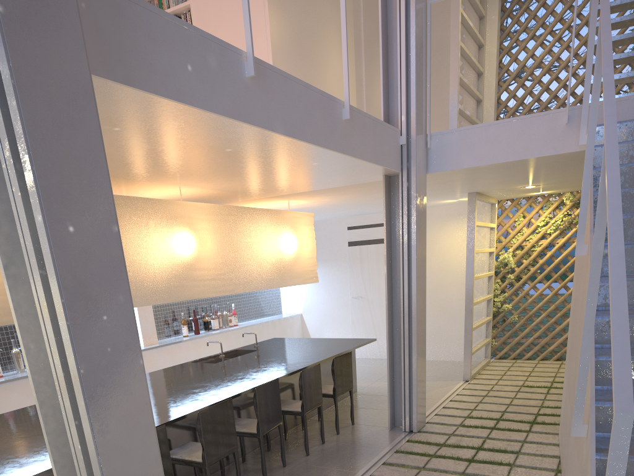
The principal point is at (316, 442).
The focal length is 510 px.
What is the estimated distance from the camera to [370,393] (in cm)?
350

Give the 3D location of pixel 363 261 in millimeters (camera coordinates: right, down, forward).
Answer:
(406, -1597, 4480)

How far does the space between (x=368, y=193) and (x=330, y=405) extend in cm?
125

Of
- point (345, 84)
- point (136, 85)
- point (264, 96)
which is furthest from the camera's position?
point (345, 84)

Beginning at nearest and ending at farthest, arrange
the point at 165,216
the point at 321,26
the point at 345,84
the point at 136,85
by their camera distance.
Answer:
the point at 136,85, the point at 345,84, the point at 165,216, the point at 321,26

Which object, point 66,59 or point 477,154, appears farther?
point 477,154

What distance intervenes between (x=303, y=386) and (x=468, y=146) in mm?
1291

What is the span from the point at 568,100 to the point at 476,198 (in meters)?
1.26

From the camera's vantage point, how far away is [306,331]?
4983mm

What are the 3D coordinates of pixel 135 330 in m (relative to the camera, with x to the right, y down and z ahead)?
(-0.36, -0.22, 1.01)

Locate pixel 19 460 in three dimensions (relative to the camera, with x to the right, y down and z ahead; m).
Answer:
(-0.90, 0.05, 1.53)

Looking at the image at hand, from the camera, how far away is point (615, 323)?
73 centimetres

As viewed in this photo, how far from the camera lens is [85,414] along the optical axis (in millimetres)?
938

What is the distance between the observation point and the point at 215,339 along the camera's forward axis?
12.8 ft

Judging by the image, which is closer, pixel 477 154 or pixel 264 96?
pixel 264 96

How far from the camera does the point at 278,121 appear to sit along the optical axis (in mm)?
1460

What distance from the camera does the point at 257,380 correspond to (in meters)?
2.38

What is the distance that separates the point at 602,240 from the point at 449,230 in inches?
129

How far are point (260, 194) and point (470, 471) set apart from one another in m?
1.79

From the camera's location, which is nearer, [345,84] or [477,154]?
[345,84]

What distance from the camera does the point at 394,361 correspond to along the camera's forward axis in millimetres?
2658

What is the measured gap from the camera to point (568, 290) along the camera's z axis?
395cm

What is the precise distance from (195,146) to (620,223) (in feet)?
4.06
